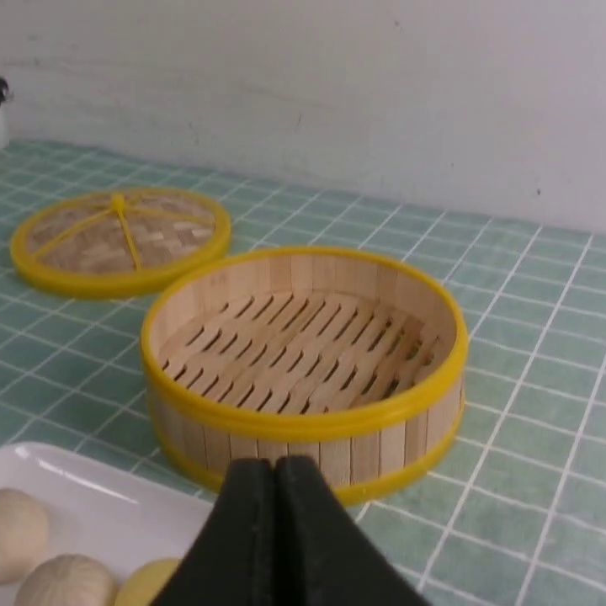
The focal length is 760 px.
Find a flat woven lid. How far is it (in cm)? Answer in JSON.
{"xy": [119, 236], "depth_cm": 76.1}
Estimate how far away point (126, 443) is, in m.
0.54
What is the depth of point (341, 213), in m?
0.85
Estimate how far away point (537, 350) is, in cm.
60.4
